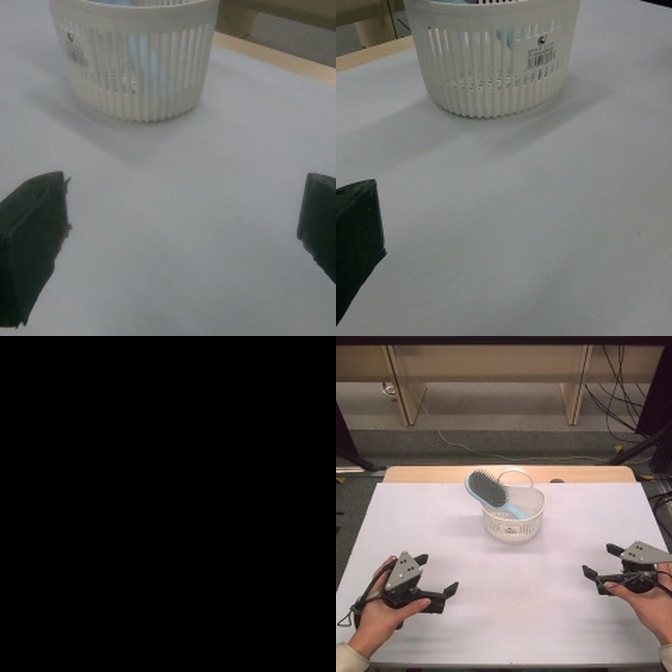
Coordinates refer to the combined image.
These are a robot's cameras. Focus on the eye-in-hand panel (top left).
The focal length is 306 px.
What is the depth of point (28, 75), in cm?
35.1
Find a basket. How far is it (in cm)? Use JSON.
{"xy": [135, 59], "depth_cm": 24.1}
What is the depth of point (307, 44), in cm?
216.0
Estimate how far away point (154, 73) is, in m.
0.251
